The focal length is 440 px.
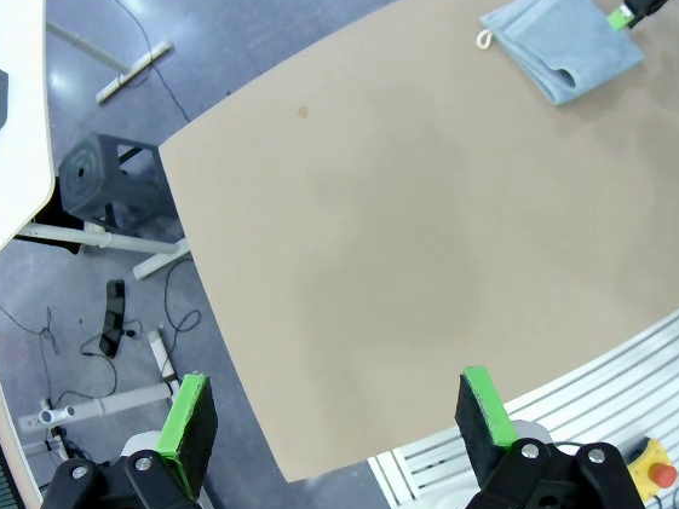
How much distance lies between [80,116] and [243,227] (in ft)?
6.63

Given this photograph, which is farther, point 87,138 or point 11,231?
point 87,138

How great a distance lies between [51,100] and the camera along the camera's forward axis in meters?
2.16

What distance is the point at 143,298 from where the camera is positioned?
1.78m

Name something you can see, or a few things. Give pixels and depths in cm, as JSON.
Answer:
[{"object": "towel", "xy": [562, 41], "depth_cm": 53.4}]

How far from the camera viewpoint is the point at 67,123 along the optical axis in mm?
2076

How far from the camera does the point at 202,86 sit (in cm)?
179.1

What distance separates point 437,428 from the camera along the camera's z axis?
1.774ft

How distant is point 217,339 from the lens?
5.427 ft

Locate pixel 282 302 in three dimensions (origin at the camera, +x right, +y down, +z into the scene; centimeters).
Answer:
(-8.1, 6.9, 62.0)

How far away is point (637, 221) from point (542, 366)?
0.23 metres

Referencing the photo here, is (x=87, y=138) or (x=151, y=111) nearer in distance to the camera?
(x=87, y=138)

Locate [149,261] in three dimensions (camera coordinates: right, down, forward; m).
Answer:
(-0.800, 0.028, 1.736)

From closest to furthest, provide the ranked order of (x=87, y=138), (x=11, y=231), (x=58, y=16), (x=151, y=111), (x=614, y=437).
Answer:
(x=614, y=437), (x=11, y=231), (x=87, y=138), (x=151, y=111), (x=58, y=16)

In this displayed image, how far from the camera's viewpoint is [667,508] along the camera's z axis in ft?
1.74

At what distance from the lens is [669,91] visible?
1.576 ft

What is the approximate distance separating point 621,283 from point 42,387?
2.59 metres

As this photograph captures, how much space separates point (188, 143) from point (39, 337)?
6.601ft
